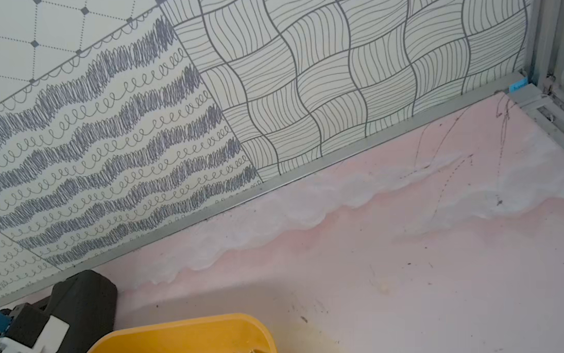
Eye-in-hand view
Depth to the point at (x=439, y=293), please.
approximately 34.2 centimeters
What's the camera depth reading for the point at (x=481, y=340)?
approximately 30.6 centimeters
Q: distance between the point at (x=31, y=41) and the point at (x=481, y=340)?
approximately 51.6 centimeters
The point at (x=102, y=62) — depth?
approximately 38.4 centimeters
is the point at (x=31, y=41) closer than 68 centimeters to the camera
yes
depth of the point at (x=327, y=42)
approximately 42.2 centimeters
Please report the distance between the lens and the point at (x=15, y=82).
approximately 37.8 centimeters
